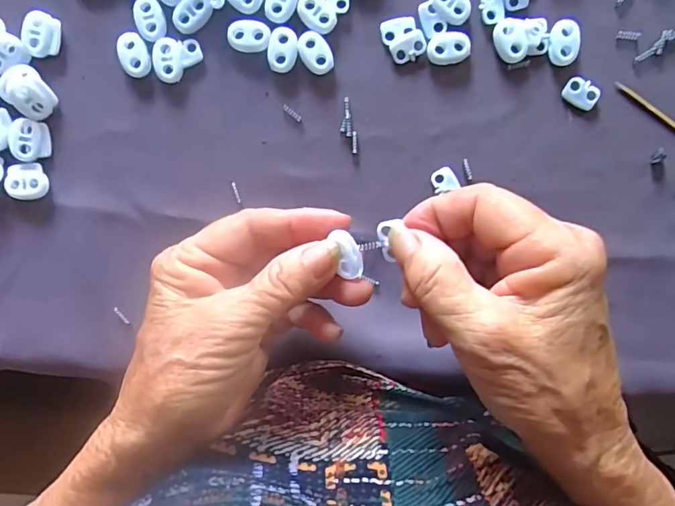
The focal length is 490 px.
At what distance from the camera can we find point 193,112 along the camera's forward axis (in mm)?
268

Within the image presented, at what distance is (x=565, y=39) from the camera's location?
25.8cm

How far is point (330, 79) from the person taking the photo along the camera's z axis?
26.5 cm

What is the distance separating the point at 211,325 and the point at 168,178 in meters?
0.11

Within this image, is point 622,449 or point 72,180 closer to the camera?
point 622,449

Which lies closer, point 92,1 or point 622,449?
point 622,449

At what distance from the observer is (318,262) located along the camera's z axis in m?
0.21

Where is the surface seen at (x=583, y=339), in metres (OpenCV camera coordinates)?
(0.086, 0.030, 0.173)

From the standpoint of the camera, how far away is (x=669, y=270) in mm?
275

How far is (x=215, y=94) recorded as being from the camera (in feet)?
0.88

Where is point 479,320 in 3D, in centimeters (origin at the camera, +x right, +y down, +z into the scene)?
(5.0, 2.4, 17.3)

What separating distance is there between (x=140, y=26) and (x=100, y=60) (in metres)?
0.03

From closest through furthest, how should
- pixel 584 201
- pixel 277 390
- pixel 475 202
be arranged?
pixel 475 202, pixel 277 390, pixel 584 201

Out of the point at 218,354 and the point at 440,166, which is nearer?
the point at 218,354

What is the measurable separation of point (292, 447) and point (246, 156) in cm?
15.2

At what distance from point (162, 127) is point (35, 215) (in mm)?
86

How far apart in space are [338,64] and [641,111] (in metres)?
0.17

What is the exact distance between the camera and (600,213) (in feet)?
0.90

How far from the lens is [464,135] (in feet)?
0.88

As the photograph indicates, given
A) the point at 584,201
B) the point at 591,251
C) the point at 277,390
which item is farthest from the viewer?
the point at 584,201

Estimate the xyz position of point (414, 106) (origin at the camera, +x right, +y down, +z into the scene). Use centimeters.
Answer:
(4.2, -7.9, 26.7)

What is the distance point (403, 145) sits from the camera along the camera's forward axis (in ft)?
0.88

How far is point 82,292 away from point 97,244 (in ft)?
0.10
